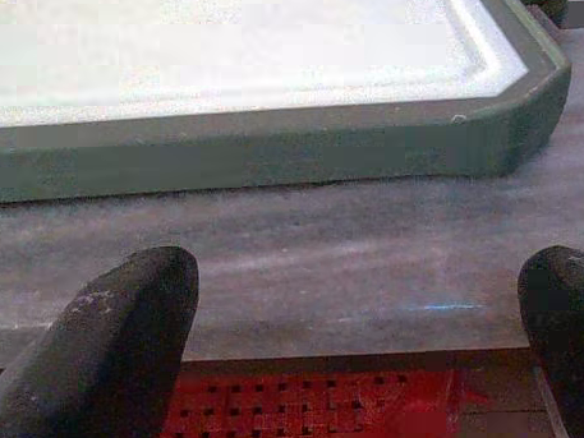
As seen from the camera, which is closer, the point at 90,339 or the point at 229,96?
the point at 90,339

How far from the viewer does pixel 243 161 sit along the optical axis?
130 mm

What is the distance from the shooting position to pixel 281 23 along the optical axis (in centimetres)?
16.0

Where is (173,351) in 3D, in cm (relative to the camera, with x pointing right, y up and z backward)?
(-2.2, -2.5, -9.6)

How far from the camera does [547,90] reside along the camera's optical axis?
0.414 ft

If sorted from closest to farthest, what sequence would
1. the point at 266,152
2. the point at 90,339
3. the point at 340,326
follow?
the point at 90,339
the point at 340,326
the point at 266,152

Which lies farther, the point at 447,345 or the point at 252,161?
the point at 252,161

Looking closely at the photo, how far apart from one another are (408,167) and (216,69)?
0.058m

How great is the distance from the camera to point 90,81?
144mm

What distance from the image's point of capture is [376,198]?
0.421 feet

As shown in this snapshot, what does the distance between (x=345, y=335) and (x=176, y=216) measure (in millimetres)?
53

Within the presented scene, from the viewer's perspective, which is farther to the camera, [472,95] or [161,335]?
[472,95]

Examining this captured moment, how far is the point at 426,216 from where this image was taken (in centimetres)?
12.2

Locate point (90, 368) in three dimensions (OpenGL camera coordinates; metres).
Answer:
(-0.024, -0.018, -0.063)

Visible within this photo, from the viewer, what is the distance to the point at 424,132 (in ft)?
0.401

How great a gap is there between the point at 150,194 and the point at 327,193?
0.047 m

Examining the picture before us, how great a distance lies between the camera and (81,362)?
0.064m

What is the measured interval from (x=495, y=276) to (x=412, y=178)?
3.5 centimetres

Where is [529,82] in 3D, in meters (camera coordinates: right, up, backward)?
(0.059, 0.034, -0.126)

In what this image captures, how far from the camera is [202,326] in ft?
0.354

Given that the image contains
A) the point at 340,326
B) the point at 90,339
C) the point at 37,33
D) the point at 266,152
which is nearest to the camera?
the point at 90,339

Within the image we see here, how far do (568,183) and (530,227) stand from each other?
20mm

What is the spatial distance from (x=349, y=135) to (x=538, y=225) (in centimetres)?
4.9
